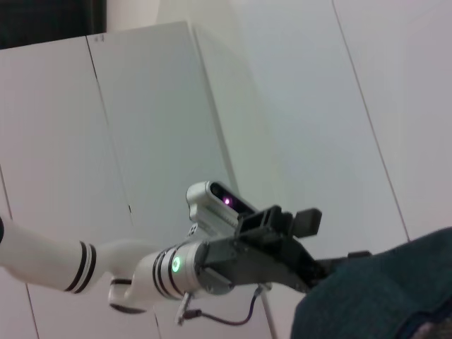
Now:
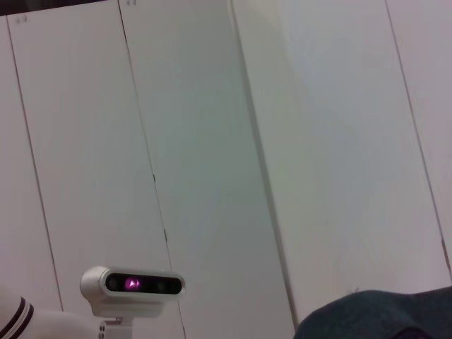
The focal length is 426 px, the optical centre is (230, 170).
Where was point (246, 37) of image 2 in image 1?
[213, 68]
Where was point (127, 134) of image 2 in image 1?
[101, 164]
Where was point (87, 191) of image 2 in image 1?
[62, 222]
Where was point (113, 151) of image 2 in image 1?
[87, 182]
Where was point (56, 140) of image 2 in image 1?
[29, 173]
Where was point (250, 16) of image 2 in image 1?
[216, 49]
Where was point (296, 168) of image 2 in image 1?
[268, 186]
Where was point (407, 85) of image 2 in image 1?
[365, 101]
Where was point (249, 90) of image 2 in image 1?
[218, 117]
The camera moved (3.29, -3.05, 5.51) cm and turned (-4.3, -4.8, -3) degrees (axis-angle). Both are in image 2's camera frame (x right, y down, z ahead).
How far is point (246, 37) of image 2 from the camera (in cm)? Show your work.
Match in image 1: (213, 68)
Lens distortion: small
Corrected for the turn = (213, 68) rotated by (4.3, 4.8, 3) degrees = (255, 34)
Parallax in x = 255 - 246 = 9 px, too small to triangulate
Depth ≈ 128.5 cm
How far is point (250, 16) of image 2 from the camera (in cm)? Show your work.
Match in image 1: (216, 49)
Lens distortion: small
Corrected for the turn = (216, 49) rotated by (4.3, 4.8, 3) degrees = (259, 14)
Parallax in x = 259 - 250 = 9 px, too small to triangulate
Depth ≈ 120.1 cm
